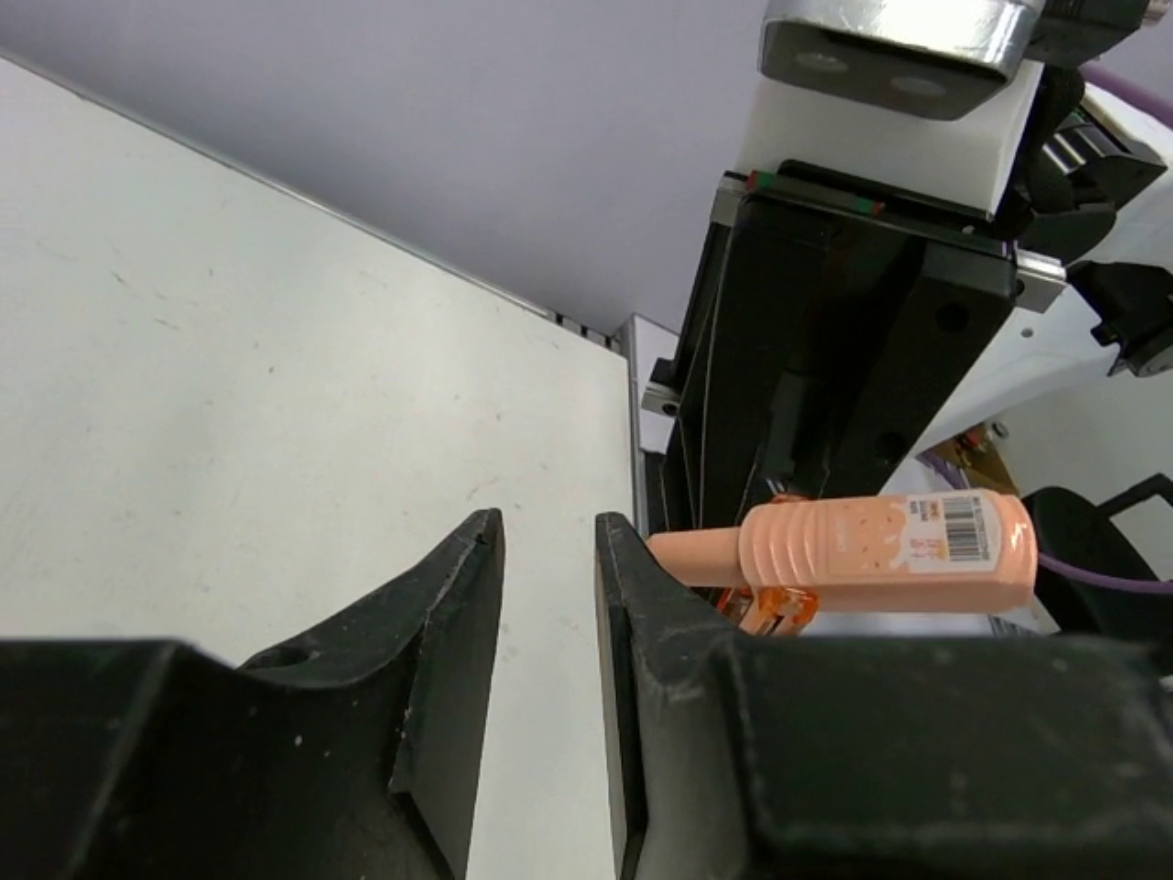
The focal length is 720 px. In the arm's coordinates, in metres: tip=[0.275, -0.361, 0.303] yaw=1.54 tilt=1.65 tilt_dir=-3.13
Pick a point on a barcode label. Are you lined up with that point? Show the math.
Barcode label: at (966, 541)
Where the gripper would land if lowered vertically: (253, 856)
Offset right in the image ≈ 0.054 m
Offset up in the image ≈ -0.018 m, ignoring height (the point only appears above the landing spot because of the viewpoint)
Image right, in the arm's axes = (cos(yaw), sin(yaw)) = (cos(1.54), sin(1.54)) = (0.031, 1.000)
Image up, in the arm's axes = (-sin(yaw), cos(yaw)) = (-1.000, 0.031)
Move = offset right * image right + offset up * image up = 0.054 * (0.031, 1.000) + (-0.018) * (-1.000, 0.031) = (0.020, 0.053) m
New position = tip + move = (0.275, -0.361) + (0.020, 0.053) = (0.295, -0.308) m
Distance to move = sqrt(0.020^2 + 0.053^2) = 0.057 m
Lined up (within 0.02 m)? 0.057 >= 0.02, so no
